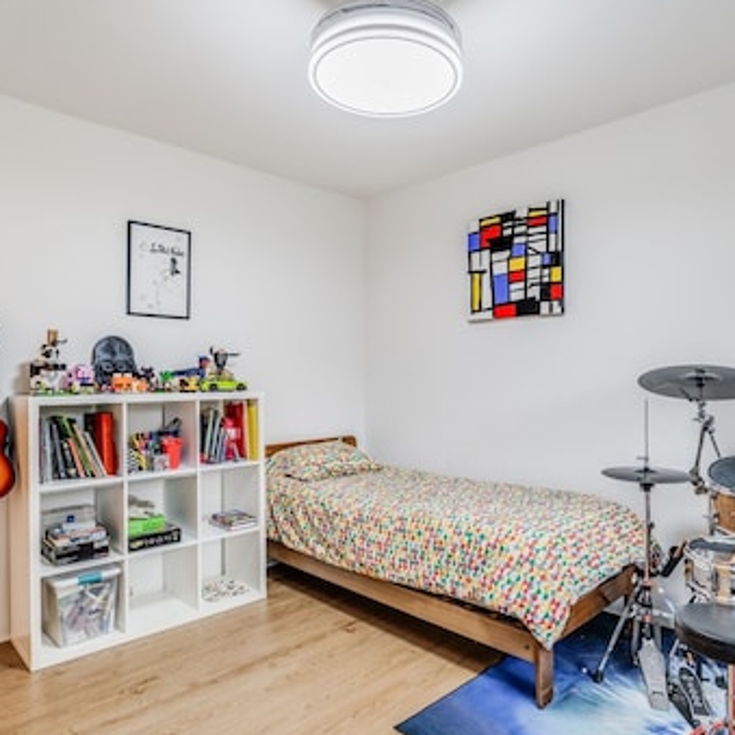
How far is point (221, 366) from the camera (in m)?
3.291
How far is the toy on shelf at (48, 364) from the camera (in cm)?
269.1
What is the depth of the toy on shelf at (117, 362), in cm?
301.8
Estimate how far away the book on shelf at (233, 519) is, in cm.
327.0
